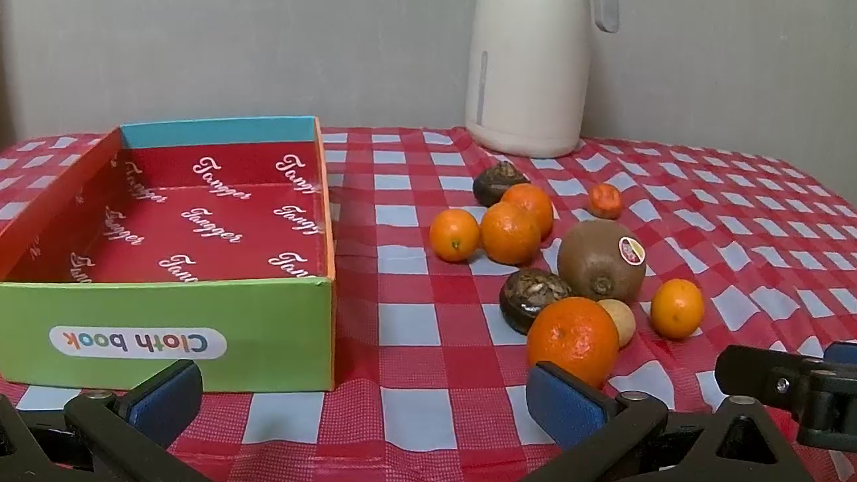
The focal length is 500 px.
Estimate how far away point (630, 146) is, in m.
0.523
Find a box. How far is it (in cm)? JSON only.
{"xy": [184, 240], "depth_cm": 30.3}
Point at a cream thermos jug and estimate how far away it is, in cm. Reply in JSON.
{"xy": [530, 52], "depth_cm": 41.5}
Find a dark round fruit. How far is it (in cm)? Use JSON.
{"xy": [530, 288], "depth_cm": 22.9}
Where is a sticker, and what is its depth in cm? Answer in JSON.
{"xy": [102, 342], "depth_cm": 17.3}
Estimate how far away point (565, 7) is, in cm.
39.1
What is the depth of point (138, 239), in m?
0.303
